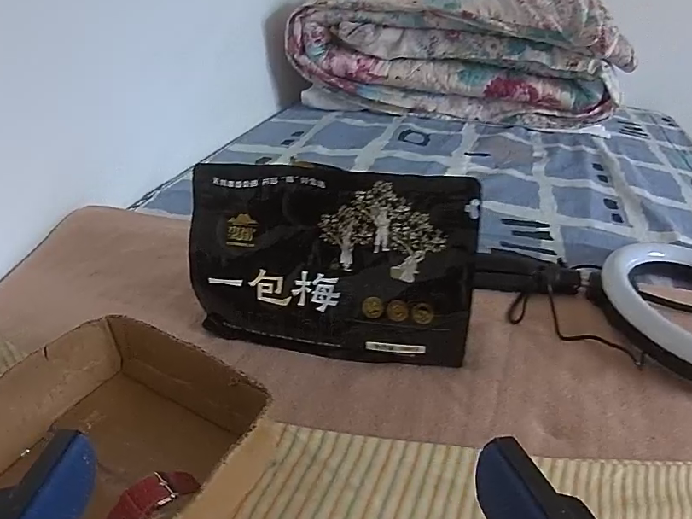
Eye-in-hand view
Does the black snack bag at pixel (x=345, y=264) measure less than 2.7 inches from side to side? Yes or no? -> No.
real length of the black snack bag at pixel (x=345, y=264)? -> The true length of the black snack bag at pixel (x=345, y=264), not its pixel size, is 9.1 inches.
How far off is the black snack bag at pixel (x=345, y=264) from whoever took this picture? -> The range from the camera to the black snack bag at pixel (x=345, y=264) is 16.3 inches.
